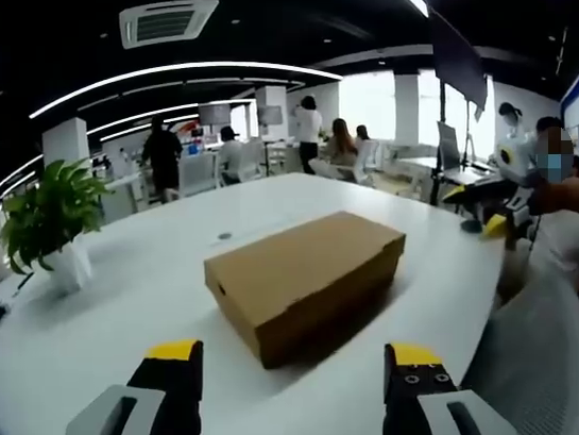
Operator: What's the length of the vector from the spot at (321, 395) to the brown cardboard shoe box seen at (305, 280)? A rough figure will do.
Robot: 14cm
Operator: Tell me the distance between the camera and the brown cardboard shoe box seen at (305, 280). A rough figure will do.
Robot: 26cm
Operator: Work out how far the spot at (296, 427) is from the spot at (341, 210). A rough figure will do.
Robot: 65cm
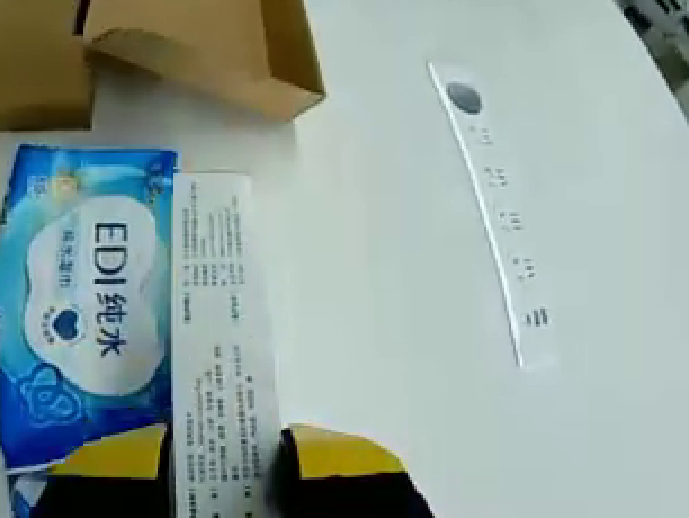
Operator: What's the length of the vector from the long white carton seen at (226, 343) to the white tabletop seen at (408, 251)? A rough figure will do.
Robot: 24cm
Operator: Tell me the distance between the camera and the white tabletop seen at (408, 251). A rough figure will do.
Robot: 34cm
Operator: Work out how far the spot at (460, 374) is from the blue wipes pack seen at (82, 300). A rough figure will do.
Robot: 25cm
